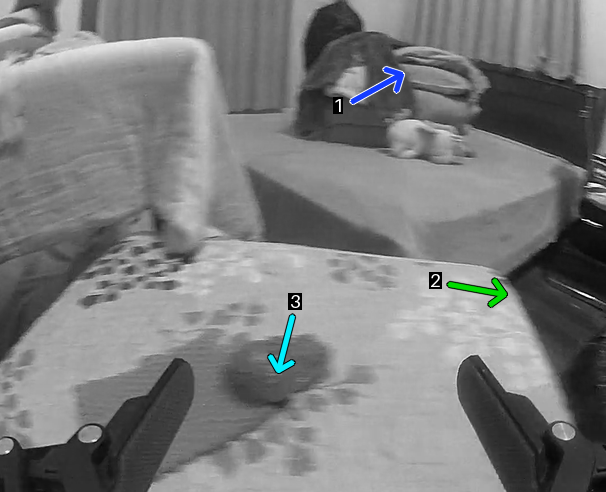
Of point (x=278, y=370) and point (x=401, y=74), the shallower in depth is point (x=278, y=370).
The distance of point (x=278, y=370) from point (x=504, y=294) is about 0.31 meters.
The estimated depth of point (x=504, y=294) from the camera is 0.39 meters.
